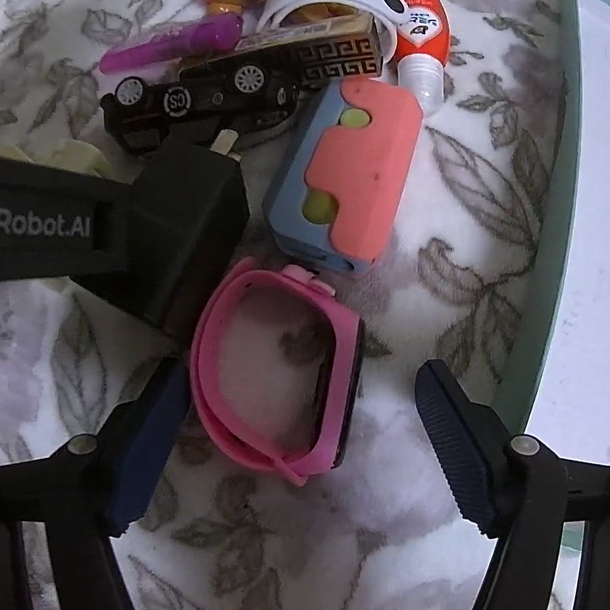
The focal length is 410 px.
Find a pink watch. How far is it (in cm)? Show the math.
Position in the image: (243, 444)
Edge pixels: (190, 352), (357, 388)
Size in the image = √((357 − 190)² + (388 − 352)²) = 171 px
Physical size ≈ 4.9 cm
Depth = focal length × physical size / size in the image = 410 × 4.9 / 171 = 11.7 cm
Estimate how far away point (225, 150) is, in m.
0.12
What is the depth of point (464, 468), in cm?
7.4
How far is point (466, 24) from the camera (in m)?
0.17
